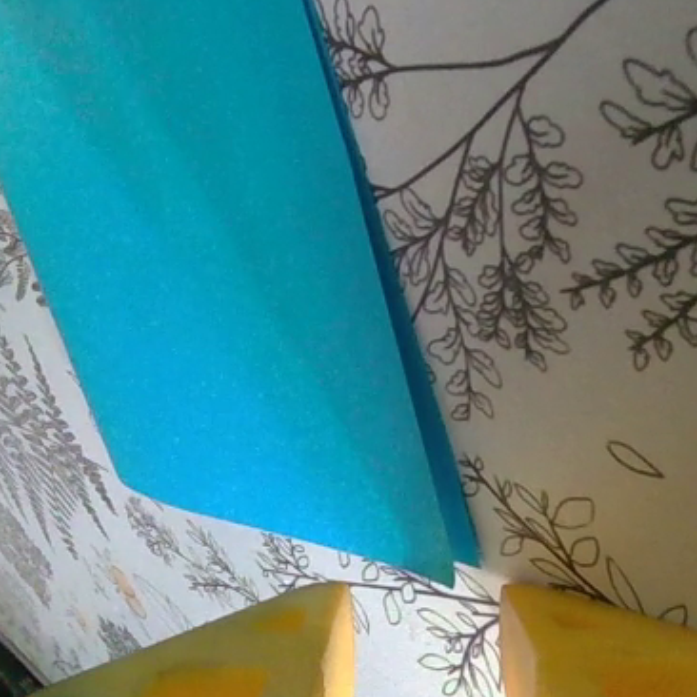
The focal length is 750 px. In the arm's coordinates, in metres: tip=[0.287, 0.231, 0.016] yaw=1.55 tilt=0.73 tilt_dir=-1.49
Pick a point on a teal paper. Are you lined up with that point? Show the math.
Teal paper: at (124, 18)
Where the gripper would land, going straight down: (461, 586)
Error right in the picture ≈ -0.052 m
Error up in the picture ≈ 0.067 m
Picture right, in the arm's axes = (cos(yaw), sin(yaw)) = (cos(1.55), sin(1.55)) = (0.021, 1.000)
Picture up, in the arm's axes = (-sin(yaw), cos(yaw)) = (-1.000, 0.021)
Move = error right × picture right + error up × picture up = -0.052 × (0.021, 1.000) + 0.067 × (-1.000, 0.021) = (-0.068, -0.051) m
New position = tip + move = (0.287, 0.231) + (-0.068, -0.051) = (0.219, 0.180) m
Distance to move = √((-0.068)² + (-0.051)²) = 0.085 m
Lined up (within 0.02 m)? 0.085 ≥ 0.02, so no
